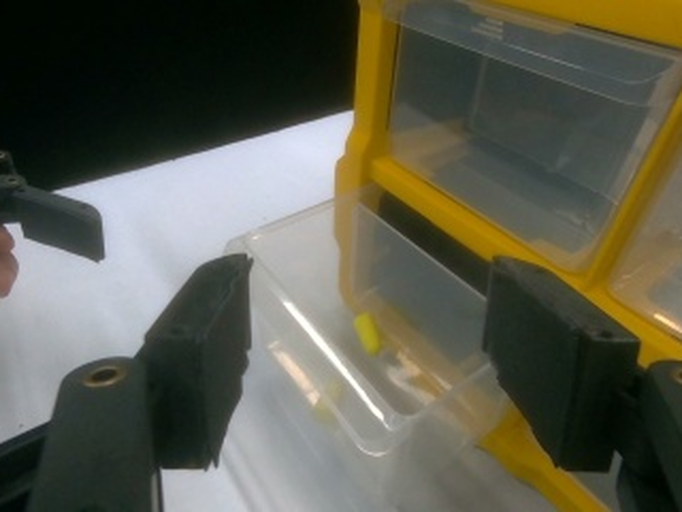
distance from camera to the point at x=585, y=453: 7.5 centimeters
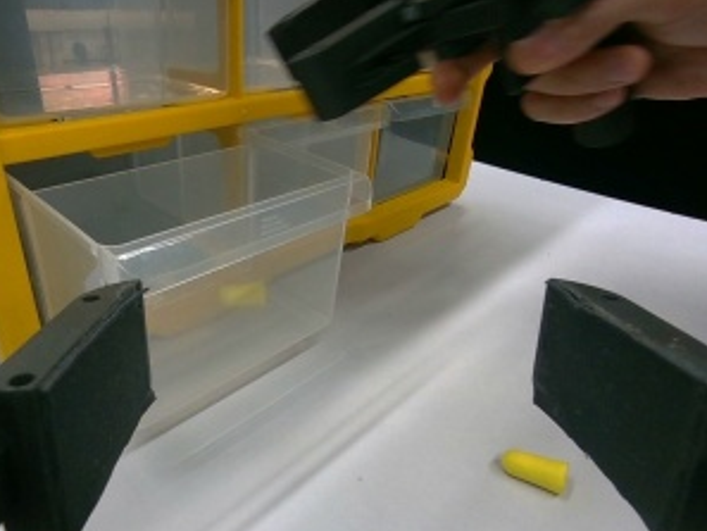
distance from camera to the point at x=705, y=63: 22.8 centimeters
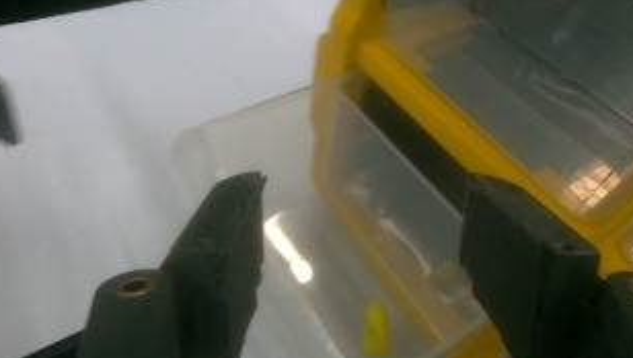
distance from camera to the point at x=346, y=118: 20.5 centimeters
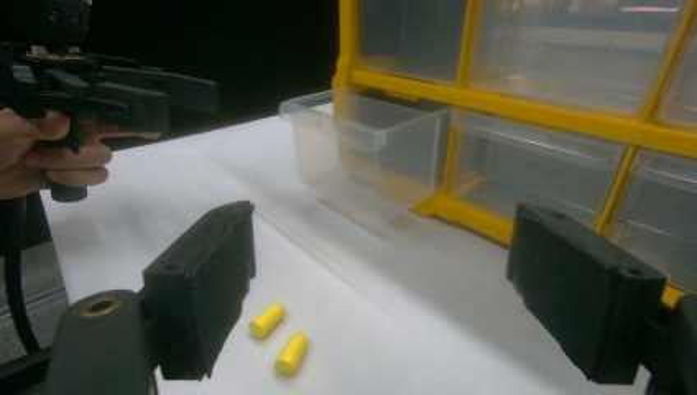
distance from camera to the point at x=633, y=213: 22.3 centimeters
